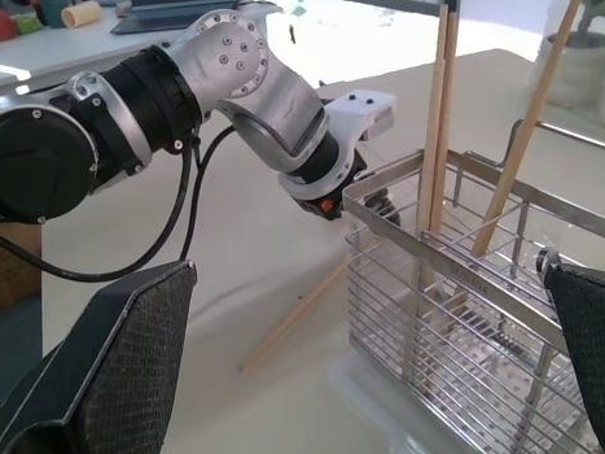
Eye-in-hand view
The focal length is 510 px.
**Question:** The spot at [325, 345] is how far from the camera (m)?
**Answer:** 0.379 meters.

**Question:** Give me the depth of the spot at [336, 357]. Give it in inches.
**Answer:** 14.5 inches.

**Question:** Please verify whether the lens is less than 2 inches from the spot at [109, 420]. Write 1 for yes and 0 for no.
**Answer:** 0

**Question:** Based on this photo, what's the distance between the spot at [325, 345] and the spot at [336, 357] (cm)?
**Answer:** 1.4 centimeters.

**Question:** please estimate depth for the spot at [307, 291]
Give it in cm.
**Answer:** 42.7 centimeters.

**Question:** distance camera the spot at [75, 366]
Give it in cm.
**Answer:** 6.3 centimeters.

